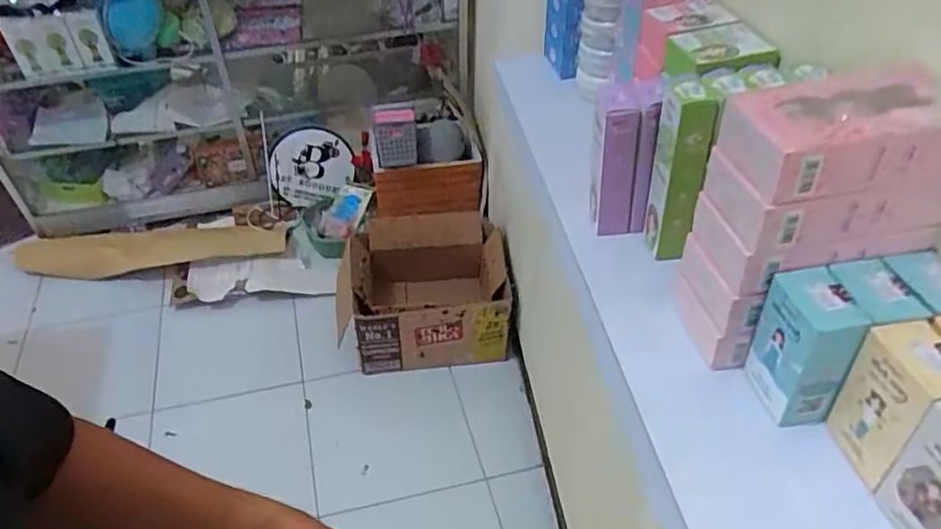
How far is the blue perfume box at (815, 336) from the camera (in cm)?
36.7
